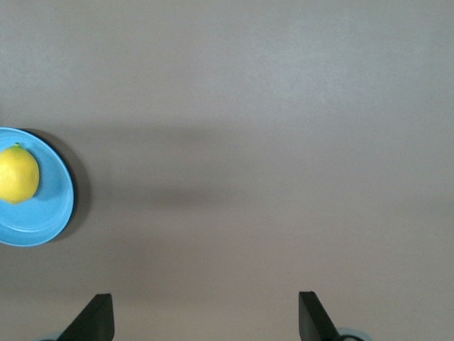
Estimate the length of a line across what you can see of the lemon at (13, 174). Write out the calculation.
Real size ≈ 7.8 cm
Endpoints: (1, 152), (26, 199)
Apparent size = √((26 - 1)² + (199 - 152)²) = 53 px
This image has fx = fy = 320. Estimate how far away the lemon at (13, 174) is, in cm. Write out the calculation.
Distance from the camera = focal length × real size / apparent size = 320 × 7.8 / 53 = 47.1 cm
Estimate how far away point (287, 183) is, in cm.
50.0
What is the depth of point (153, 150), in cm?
49.8
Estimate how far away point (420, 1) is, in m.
0.42
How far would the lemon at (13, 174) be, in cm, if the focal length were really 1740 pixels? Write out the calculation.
Distance from the camera = focal length × real size / apparent size = 1740 × 7.8 / 53 = 256.1 cm
